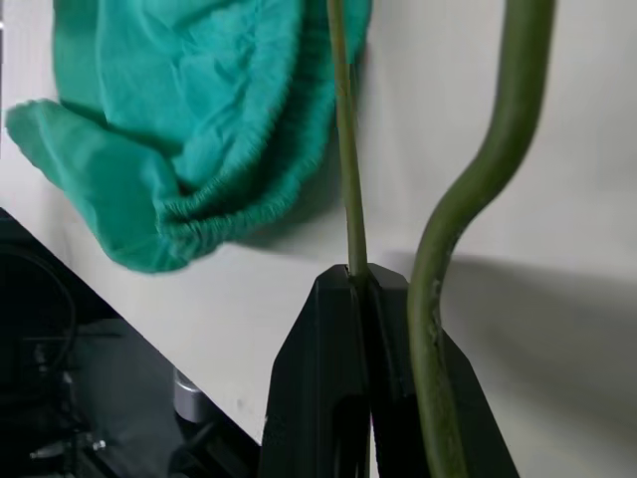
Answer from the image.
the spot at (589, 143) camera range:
8.4 centimetres.
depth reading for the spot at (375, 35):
11.7 centimetres.
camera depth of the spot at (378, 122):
11.7 centimetres.
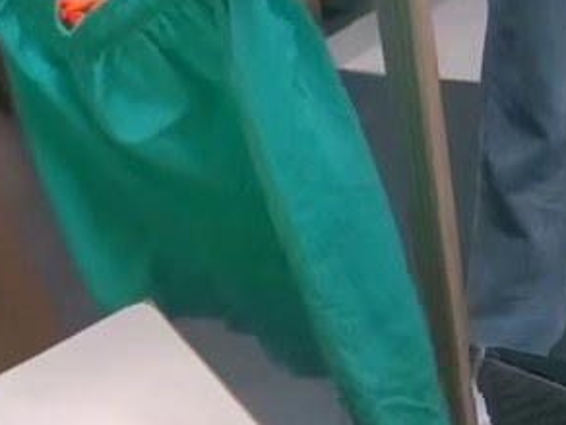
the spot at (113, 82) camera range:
46.6 centimetres.
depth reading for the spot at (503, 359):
10.7 centimetres.
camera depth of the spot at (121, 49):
45.5 centimetres.
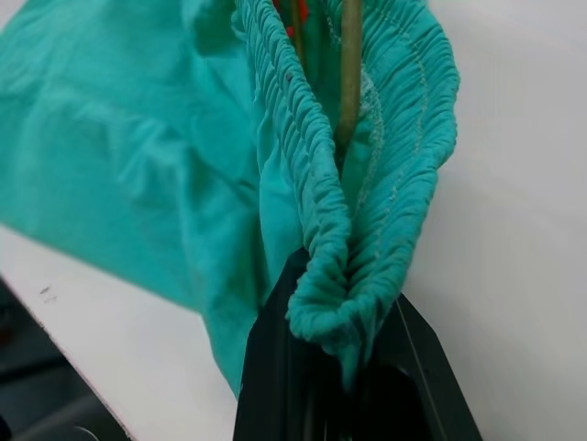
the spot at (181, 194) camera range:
16.1 centimetres.
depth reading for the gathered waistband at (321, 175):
7.3 centimetres.
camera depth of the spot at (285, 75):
9.4 centimetres.
